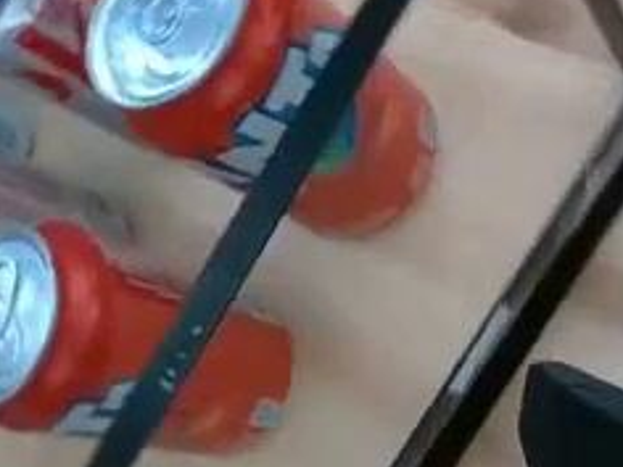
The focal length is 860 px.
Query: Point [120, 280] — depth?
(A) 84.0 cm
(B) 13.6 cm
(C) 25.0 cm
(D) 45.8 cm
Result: (C) 25.0 cm
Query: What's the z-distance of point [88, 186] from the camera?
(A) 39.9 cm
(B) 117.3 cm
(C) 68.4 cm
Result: (A) 39.9 cm
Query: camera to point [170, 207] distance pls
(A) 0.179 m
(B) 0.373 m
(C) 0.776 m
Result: (B) 0.373 m
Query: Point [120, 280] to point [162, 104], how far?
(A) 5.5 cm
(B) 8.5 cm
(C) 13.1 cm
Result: (A) 5.5 cm
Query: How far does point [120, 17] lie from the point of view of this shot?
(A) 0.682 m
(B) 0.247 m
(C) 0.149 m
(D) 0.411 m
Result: (B) 0.247 m
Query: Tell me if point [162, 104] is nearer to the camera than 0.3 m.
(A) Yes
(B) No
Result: (A) Yes
